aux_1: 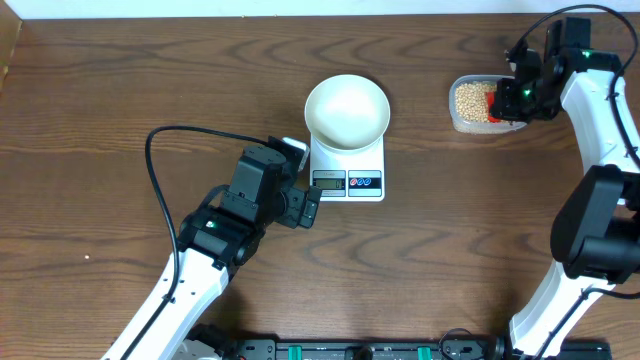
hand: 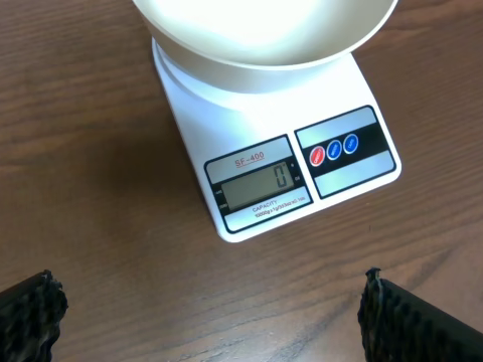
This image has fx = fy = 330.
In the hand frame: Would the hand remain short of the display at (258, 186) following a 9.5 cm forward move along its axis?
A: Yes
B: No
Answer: A
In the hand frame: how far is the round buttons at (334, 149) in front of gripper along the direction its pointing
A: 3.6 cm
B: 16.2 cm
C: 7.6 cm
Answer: B
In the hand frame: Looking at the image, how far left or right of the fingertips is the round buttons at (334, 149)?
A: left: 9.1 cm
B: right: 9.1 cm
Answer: B
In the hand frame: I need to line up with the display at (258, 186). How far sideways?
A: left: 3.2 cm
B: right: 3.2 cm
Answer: B
